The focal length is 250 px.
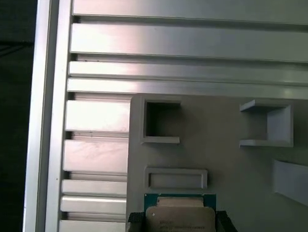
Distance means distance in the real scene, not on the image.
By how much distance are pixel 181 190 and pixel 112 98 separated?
0.114 m

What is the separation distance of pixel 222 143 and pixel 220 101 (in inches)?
1.65

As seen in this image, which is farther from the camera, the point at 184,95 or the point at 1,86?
the point at 1,86

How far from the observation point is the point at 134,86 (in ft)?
0.827

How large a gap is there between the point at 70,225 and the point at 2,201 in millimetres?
1077

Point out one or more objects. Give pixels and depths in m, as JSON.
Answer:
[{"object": "grey fixture plate", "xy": [234, 172], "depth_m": 0.232}]

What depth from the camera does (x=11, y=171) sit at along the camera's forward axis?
1.111 m

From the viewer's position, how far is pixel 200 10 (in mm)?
255

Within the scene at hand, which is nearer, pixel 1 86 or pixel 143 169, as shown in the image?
pixel 143 169

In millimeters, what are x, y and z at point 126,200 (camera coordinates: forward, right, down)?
(234, -26, 81)

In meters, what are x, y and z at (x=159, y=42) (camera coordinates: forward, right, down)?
(0.254, 0.006, -0.075)

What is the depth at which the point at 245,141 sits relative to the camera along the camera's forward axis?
0.706 ft

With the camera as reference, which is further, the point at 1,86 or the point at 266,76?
the point at 1,86

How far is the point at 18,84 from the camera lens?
1.151 meters

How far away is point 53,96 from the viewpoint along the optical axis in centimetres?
25.4

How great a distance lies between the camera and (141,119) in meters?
0.203

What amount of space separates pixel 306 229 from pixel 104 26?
28.6 cm

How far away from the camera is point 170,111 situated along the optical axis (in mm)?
241
